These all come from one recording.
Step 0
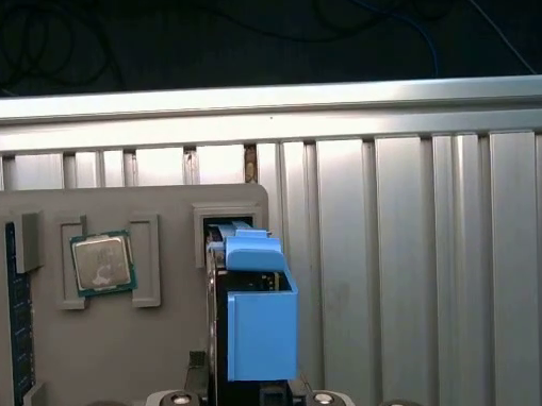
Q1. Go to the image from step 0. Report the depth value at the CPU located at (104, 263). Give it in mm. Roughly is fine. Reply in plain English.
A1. Maybe 258 mm.

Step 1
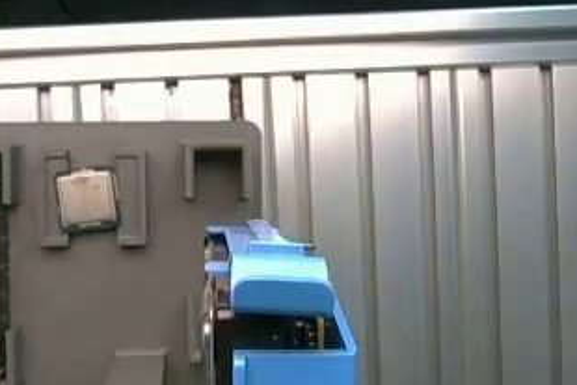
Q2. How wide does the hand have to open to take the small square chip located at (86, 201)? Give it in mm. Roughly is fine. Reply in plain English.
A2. roughly 34 mm

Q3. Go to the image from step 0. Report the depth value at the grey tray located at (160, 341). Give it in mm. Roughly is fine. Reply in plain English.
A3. Around 273 mm.

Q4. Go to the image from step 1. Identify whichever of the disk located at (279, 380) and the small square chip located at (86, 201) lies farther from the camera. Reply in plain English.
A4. The small square chip, by depth.

